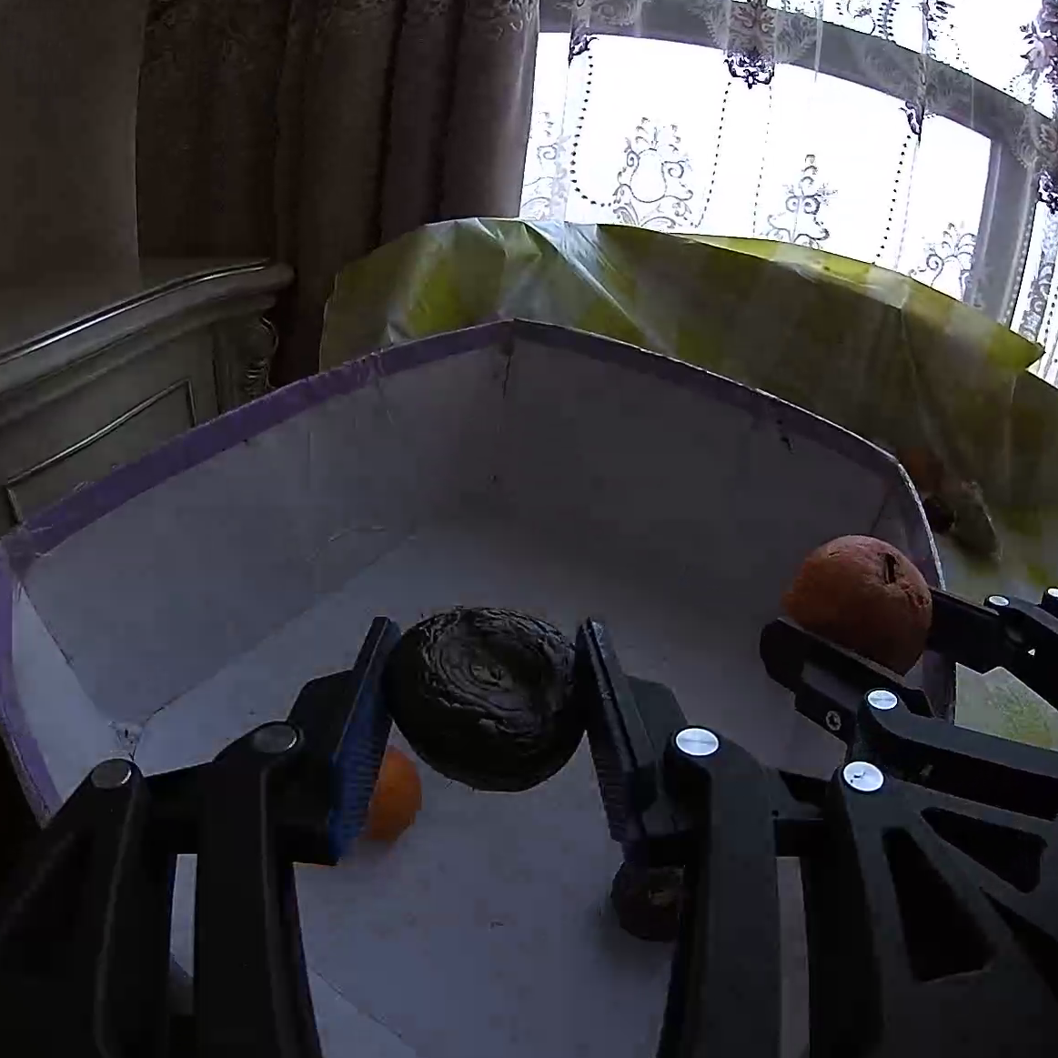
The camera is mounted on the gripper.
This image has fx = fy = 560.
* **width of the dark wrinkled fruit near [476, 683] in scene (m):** 0.034
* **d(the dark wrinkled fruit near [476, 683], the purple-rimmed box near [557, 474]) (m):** 0.272
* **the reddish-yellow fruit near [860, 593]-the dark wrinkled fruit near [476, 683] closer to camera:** dark wrinkled fruit
